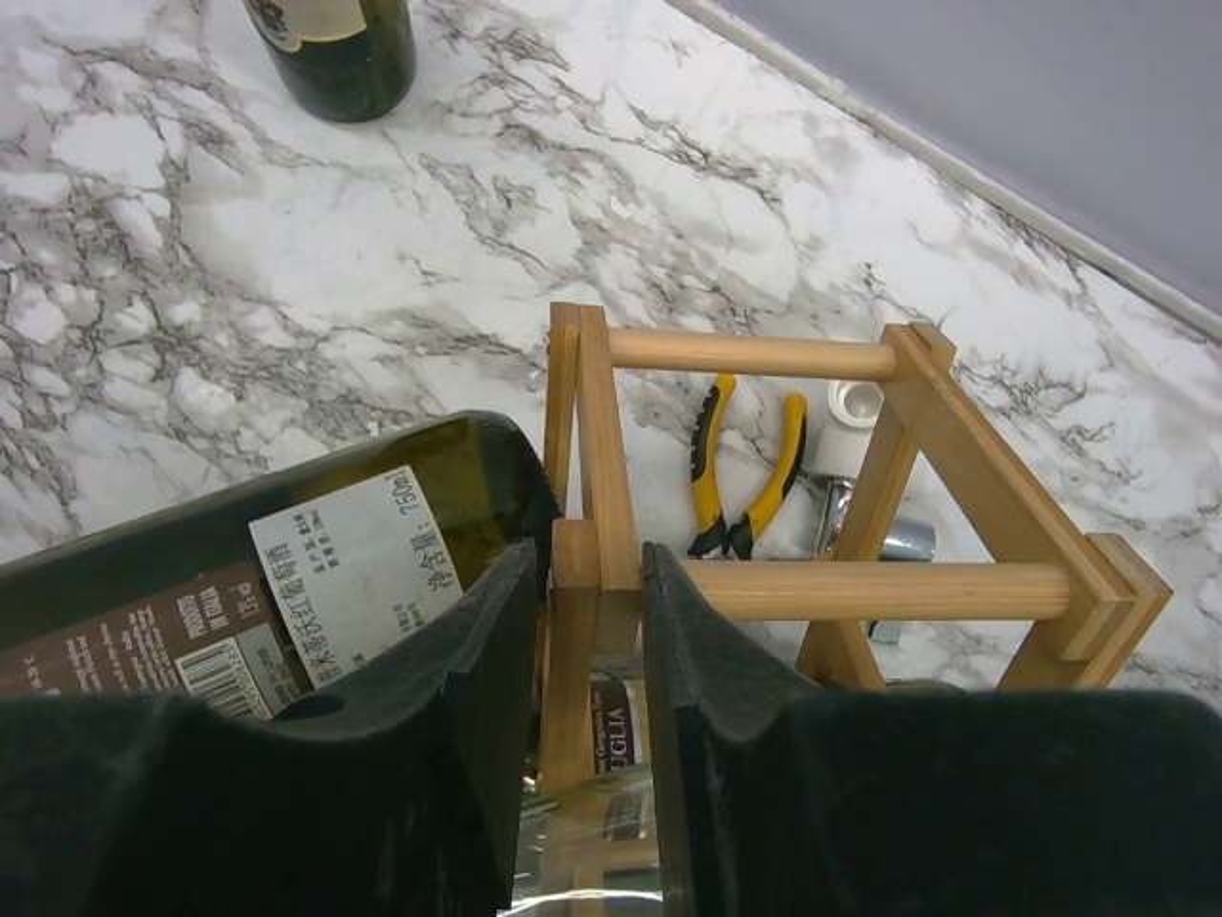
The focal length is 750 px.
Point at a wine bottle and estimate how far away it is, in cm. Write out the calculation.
Pixel: (340, 52)
Endpoints: (273, 61), (415, 61)
Apparent span = 415 - 273 = 142 px
Physical span ≈ 7.0 cm
Distance from the camera = focal length · physical span / apparent span = 750 · 7.0 / 142 = 37.0 cm
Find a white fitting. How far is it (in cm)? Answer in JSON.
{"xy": [854, 402], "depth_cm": 37.2}
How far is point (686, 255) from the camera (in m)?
0.417
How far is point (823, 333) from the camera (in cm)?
42.0
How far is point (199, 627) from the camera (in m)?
0.199
